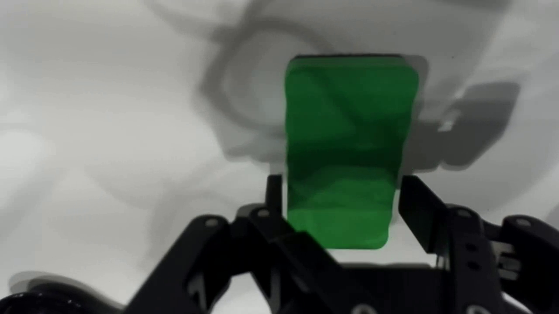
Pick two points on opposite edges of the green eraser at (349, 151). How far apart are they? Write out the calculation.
True size: about 5.2 cm
Edge pixels: (287, 151), (401, 151)
Apparent size = 401 - 287 = 114 px
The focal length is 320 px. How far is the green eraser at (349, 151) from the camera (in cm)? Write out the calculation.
Depth = focal length * true size / apparent size = 320 * 5.2 / 114 = 14.6 cm
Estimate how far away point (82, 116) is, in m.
0.169
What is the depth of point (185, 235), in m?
0.108
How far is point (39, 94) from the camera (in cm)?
16.3
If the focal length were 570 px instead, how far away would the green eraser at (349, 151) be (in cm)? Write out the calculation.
Depth = focal length * true size / apparent size = 570 * 5.2 / 114 = 26.0 cm
